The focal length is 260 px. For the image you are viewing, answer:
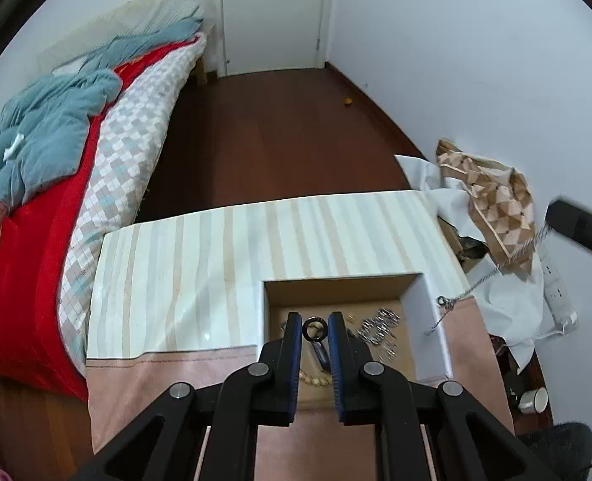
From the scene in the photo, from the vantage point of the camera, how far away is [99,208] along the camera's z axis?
1.211 feet

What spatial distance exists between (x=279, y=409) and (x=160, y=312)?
0.946 ft

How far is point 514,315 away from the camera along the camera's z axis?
531 mm

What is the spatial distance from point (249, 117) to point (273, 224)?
1.27 meters

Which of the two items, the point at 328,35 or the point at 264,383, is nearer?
the point at 264,383

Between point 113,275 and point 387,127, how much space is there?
1493 mm

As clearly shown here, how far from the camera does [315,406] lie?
23.9 cm

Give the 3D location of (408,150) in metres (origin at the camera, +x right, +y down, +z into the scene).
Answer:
(0.591, -0.486, 1.214)

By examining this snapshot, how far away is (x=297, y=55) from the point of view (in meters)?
1.83

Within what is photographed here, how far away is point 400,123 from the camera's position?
122.8cm

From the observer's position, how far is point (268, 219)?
37.9 centimetres

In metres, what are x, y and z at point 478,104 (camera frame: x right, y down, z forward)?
(0.662, -0.521, 0.675)

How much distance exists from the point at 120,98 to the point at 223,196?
585 mm

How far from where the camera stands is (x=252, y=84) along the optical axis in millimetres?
1707

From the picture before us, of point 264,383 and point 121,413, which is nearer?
point 264,383

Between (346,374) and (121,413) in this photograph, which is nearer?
(346,374)

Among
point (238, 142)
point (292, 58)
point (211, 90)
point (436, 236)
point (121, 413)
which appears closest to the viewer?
point (121, 413)

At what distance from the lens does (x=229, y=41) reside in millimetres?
1567

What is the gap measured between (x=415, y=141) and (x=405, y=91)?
0.929 feet

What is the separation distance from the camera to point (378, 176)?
44.25 inches

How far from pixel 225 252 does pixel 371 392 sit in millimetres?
300

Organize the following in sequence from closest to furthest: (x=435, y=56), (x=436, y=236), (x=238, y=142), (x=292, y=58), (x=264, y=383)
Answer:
(x=264, y=383) → (x=436, y=236) → (x=435, y=56) → (x=238, y=142) → (x=292, y=58)

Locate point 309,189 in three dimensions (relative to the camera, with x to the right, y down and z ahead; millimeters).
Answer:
(55, -215, 1059)
